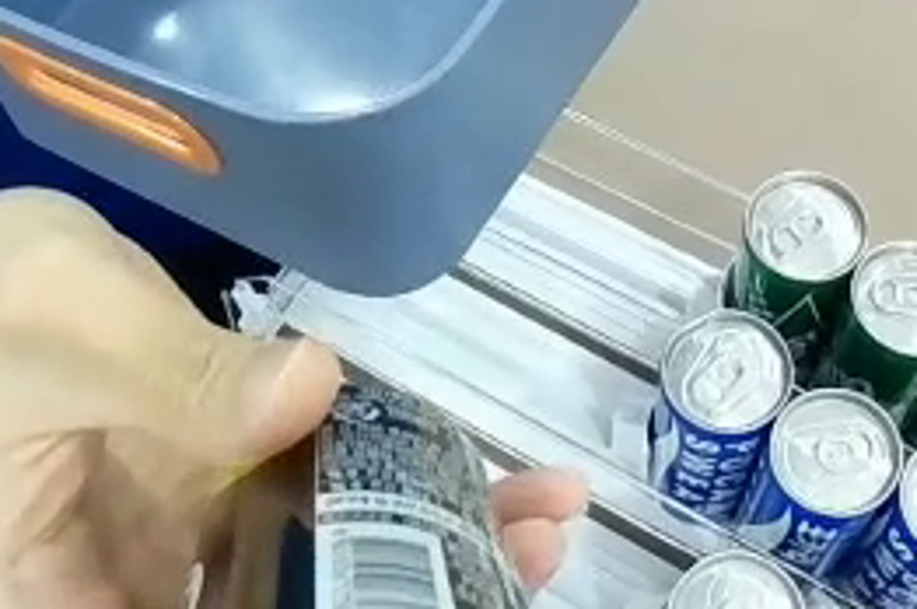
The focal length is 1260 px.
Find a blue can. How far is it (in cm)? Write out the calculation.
Position in the image: (726, 369)
Endpoints: (661, 385), (767, 432)
Size in the image = √((767 - 661)² + (432 - 385)²) = 116 px
Physical size ≈ 4.5 cm
Distance from the camera = focal length · physical size / size in the image = 1260 · 4.5 / 116 = 48.9 cm
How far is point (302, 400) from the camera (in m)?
0.203
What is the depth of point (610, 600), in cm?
57.9
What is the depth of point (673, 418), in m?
0.489
